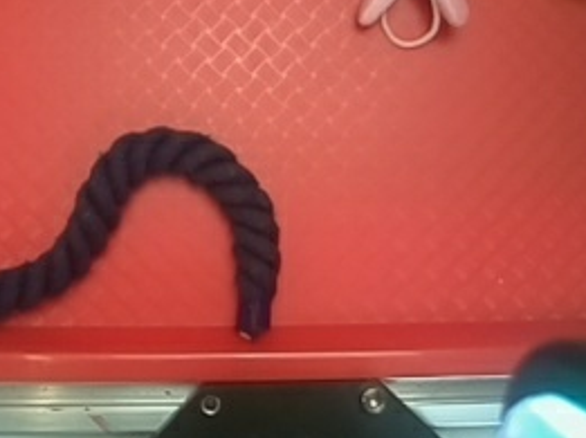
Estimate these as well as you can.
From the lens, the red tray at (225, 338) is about 27cm away.
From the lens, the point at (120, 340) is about 26cm away.
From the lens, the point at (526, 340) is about 28cm away.
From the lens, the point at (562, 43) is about 29cm away.
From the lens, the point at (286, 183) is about 28cm away.
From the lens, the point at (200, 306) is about 27cm away.
